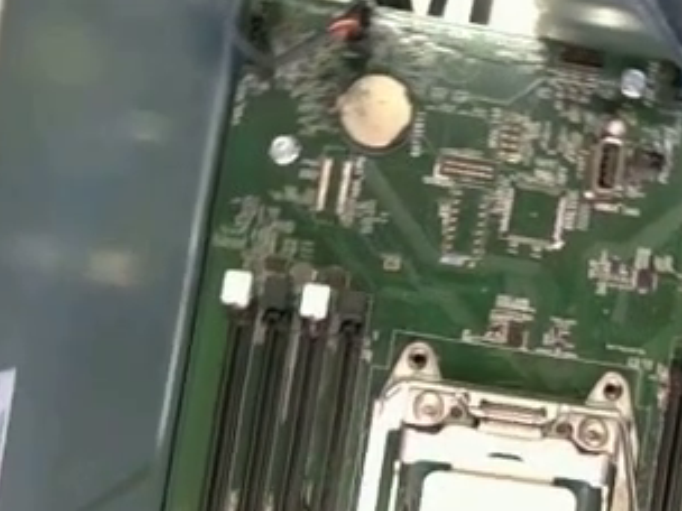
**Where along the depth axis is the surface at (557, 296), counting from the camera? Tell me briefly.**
It's 25 cm away.

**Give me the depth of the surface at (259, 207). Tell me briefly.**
Approximately 25 cm.

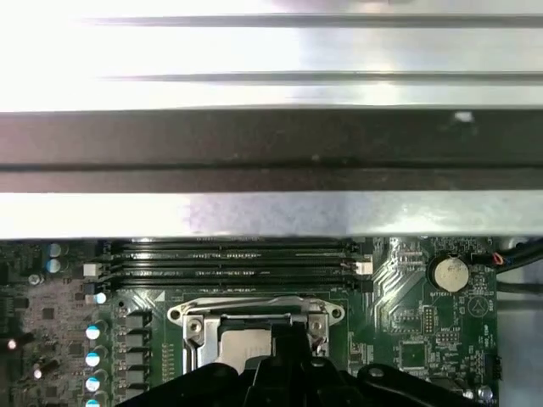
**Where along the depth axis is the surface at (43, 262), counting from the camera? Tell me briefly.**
It's 20 cm away.

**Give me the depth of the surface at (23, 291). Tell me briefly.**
Approximately 19 cm.

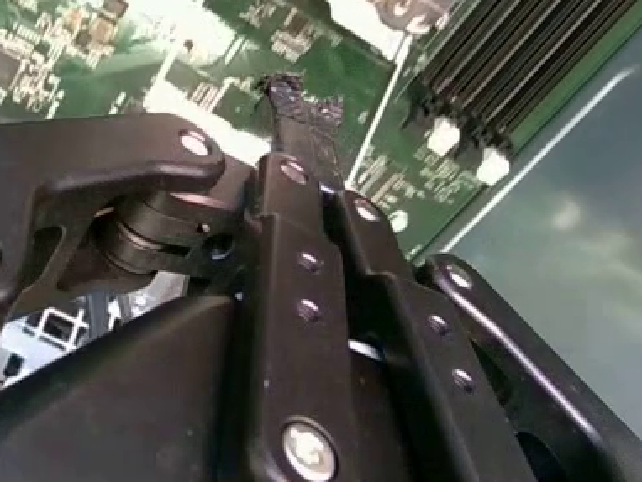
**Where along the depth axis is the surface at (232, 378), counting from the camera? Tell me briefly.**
It's 7 cm away.

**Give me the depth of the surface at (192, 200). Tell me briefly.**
Approximately 11 cm.

